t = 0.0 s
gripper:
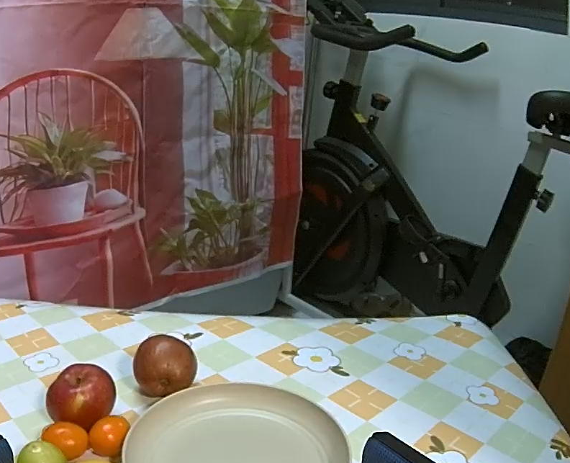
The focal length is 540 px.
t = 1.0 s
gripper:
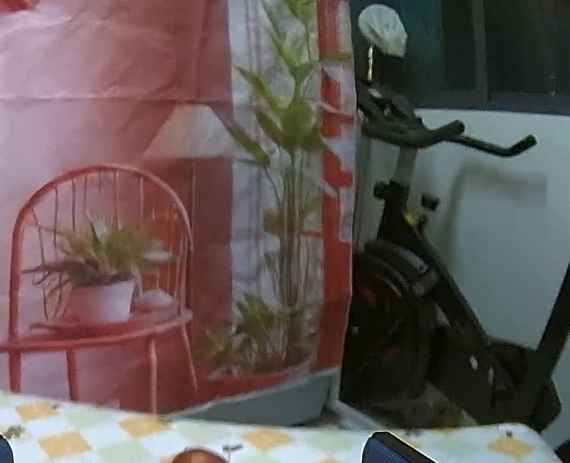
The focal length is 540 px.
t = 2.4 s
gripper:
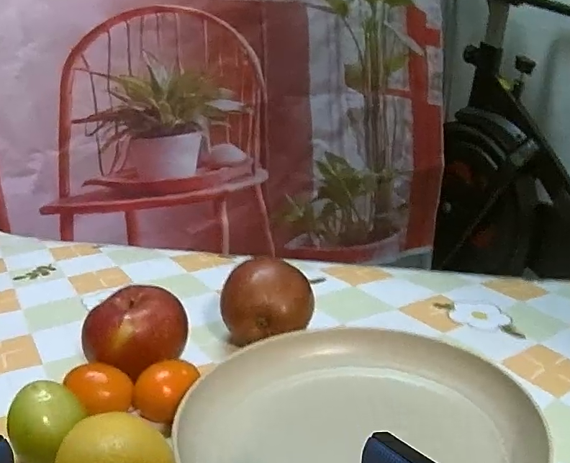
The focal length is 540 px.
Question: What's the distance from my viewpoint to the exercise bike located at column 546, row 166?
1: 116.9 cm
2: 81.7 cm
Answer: 1

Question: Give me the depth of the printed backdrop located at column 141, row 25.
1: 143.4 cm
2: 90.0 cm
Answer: 2

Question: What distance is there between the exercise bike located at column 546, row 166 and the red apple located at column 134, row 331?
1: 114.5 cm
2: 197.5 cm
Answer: 1

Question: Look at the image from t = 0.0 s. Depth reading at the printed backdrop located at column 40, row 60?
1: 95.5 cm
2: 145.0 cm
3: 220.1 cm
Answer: 1

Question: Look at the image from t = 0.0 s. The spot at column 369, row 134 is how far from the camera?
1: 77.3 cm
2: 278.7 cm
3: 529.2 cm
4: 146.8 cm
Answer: 4

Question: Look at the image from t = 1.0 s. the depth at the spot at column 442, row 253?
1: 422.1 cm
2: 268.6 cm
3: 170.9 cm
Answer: 3

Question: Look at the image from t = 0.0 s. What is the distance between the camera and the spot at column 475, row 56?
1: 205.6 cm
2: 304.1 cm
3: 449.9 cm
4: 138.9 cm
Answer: 4

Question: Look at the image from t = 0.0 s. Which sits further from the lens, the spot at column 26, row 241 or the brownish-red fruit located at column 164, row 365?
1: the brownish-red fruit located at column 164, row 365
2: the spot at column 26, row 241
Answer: 2

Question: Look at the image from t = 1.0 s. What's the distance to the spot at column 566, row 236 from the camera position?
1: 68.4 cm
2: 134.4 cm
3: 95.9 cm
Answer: 2

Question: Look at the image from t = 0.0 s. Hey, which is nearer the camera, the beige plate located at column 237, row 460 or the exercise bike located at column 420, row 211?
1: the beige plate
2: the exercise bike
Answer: 1

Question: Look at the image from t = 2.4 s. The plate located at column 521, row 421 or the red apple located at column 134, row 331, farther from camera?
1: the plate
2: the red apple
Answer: 2

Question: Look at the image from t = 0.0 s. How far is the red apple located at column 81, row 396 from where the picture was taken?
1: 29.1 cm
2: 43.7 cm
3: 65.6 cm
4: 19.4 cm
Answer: 2

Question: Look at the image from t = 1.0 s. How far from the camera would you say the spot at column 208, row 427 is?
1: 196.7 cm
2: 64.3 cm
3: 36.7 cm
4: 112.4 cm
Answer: 2

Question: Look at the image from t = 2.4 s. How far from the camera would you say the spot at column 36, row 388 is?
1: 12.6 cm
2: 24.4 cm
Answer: 2

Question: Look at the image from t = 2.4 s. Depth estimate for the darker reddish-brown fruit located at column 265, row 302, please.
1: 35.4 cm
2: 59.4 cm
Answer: 1

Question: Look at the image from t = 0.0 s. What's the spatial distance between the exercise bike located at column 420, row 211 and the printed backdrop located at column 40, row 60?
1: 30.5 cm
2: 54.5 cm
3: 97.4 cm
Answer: 3

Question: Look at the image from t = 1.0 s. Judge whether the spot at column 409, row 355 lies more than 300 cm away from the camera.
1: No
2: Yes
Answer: 1

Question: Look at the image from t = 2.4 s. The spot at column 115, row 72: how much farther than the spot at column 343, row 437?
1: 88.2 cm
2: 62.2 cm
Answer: 2

